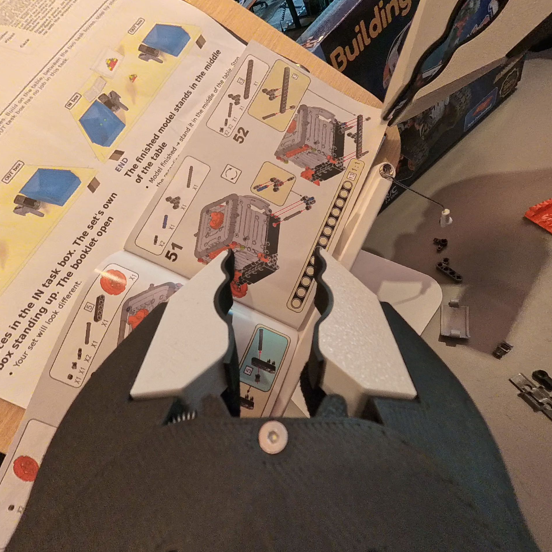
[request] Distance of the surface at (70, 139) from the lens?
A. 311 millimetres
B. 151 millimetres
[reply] B
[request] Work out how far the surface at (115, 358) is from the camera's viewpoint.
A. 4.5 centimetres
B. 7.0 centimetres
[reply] B
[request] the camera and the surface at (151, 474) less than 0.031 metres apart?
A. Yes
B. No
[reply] B
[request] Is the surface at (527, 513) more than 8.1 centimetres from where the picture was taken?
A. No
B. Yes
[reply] B
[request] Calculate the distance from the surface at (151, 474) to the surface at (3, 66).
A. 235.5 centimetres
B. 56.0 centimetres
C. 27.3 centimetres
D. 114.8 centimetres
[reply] C
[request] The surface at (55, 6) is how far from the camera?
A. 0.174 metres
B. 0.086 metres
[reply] A
